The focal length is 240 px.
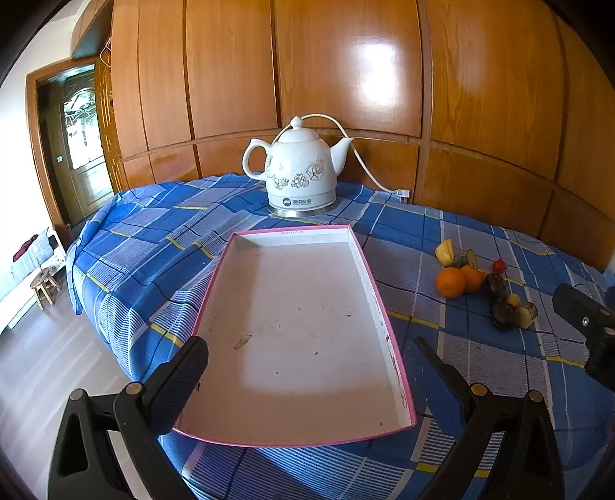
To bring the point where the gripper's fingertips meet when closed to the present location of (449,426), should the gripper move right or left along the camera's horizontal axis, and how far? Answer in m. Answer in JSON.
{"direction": "right", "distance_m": 0.050}

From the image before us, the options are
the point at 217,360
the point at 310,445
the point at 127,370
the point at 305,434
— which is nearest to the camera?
the point at 310,445

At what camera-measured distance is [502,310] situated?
22.2 centimetres

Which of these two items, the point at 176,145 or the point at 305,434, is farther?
the point at 176,145

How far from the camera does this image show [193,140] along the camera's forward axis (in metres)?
0.719

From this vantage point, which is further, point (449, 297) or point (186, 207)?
point (186, 207)

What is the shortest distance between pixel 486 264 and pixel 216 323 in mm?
434

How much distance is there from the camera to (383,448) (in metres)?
0.143

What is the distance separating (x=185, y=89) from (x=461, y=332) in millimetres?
1021

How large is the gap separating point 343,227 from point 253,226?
17.4 cm

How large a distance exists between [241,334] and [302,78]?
0.605m

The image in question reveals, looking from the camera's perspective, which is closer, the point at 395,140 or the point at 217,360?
the point at 217,360

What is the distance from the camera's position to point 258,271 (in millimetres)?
326

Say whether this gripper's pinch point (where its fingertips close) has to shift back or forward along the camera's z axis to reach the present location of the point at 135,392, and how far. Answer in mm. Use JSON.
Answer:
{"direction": "back", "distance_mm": 73}

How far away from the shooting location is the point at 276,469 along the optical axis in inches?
5.41

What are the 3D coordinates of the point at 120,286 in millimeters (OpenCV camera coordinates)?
(-301, 29, 298)

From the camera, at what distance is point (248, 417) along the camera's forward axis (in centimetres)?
16.8

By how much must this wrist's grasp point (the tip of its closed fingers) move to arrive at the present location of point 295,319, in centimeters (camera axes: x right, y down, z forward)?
(-1.2, 2.1, 12.5)

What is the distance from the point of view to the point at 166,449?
0.132 m

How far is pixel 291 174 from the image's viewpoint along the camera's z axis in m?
0.417

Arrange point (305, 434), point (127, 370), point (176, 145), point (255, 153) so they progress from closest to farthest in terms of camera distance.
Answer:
point (305, 434) → point (127, 370) → point (255, 153) → point (176, 145)

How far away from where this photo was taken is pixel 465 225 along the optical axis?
43.2 centimetres

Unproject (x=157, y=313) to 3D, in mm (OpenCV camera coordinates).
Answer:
(-196, 60, 266)

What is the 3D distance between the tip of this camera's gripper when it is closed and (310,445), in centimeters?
8.6

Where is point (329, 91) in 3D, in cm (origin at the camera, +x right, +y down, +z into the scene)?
(5.9, -43.7, 46.4)

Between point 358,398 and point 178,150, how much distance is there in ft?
3.312

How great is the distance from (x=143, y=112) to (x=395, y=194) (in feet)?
3.707
